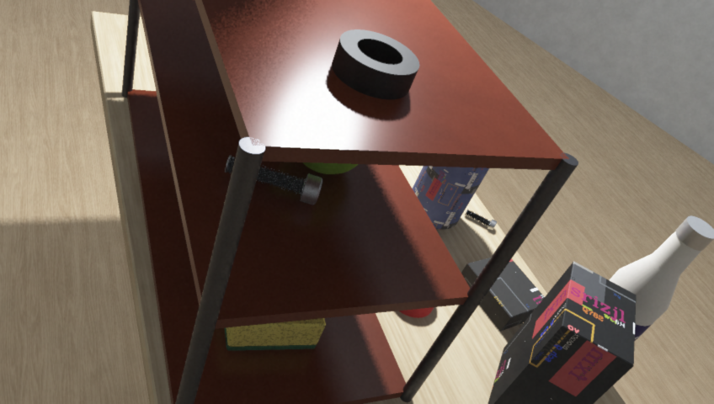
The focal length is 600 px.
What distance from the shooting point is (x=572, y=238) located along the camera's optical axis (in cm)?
209.9

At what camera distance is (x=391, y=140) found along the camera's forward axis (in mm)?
354

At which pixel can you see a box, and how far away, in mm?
[569, 343], 527 mm

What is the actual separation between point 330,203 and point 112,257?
1.05m

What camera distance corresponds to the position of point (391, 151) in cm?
34.5

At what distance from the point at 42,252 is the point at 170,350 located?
984 mm

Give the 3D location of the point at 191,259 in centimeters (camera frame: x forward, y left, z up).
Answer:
(44.1, 12.2, -4.3)

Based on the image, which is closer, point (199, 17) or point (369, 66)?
point (369, 66)

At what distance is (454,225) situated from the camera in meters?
0.82

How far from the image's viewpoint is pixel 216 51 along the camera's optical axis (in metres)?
0.37

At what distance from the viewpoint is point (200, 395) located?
0.52 m

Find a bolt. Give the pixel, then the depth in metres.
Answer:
(301, 187), 0.509 metres

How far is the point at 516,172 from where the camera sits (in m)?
2.31

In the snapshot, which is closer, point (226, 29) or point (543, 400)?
point (226, 29)

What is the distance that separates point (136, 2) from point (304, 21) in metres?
0.39

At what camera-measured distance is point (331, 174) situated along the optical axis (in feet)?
1.84

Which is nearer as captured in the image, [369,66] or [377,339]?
[369,66]

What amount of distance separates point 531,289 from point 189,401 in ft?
1.48

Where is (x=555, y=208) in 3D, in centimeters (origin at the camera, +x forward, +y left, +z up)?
(221.1, -73.5, -2.3)
